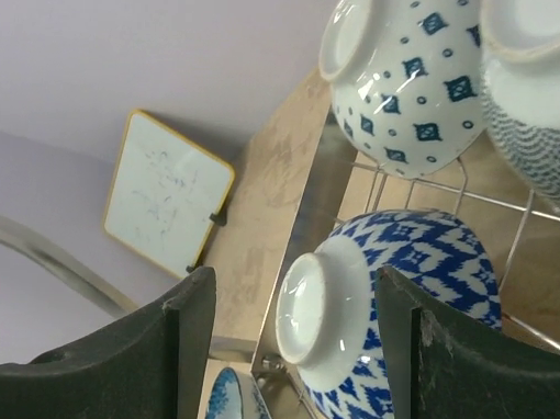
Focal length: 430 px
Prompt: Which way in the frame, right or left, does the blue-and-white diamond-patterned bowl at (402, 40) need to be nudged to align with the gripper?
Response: left

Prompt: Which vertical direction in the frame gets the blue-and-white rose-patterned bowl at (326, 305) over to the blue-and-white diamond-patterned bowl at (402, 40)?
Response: up

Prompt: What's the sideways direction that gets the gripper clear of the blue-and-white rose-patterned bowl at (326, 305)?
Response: left

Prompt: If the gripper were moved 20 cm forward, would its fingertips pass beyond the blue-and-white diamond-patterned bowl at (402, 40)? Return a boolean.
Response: true

